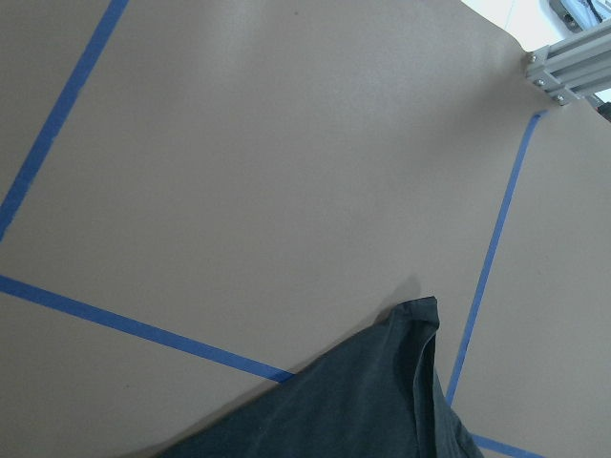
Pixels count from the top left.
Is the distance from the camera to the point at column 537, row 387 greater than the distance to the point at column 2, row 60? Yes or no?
yes
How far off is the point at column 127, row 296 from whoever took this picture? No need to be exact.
32 cm
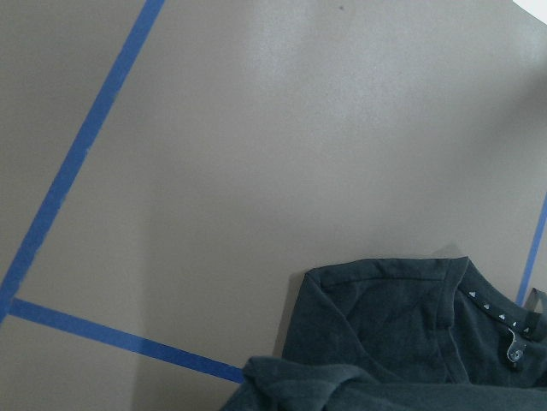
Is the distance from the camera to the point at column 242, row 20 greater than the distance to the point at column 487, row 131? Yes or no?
no
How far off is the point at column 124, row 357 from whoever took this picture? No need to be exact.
25 cm
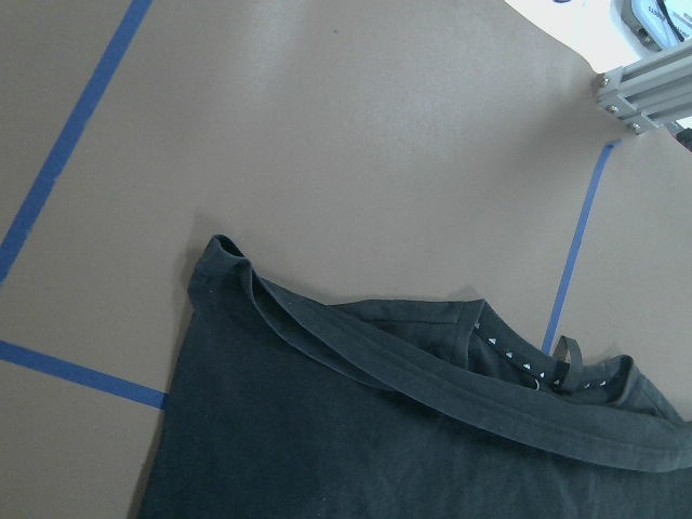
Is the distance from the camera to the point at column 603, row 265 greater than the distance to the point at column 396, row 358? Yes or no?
yes
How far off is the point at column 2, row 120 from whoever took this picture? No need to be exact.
28 cm
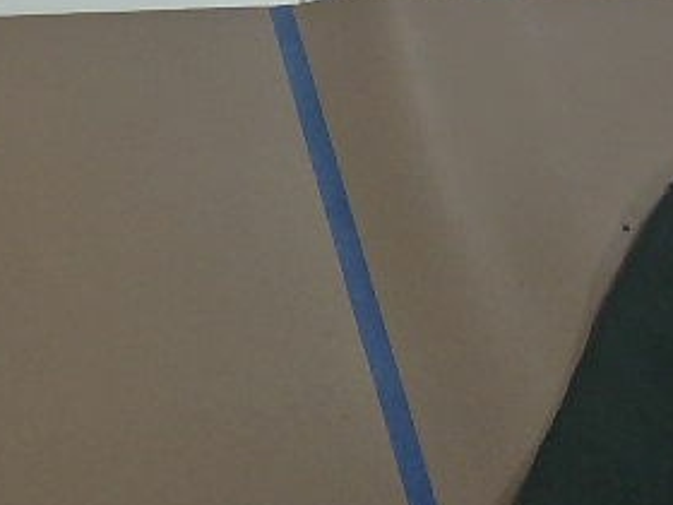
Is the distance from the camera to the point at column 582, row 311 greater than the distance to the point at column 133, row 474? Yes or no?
yes
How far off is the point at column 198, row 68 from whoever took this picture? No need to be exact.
43 cm
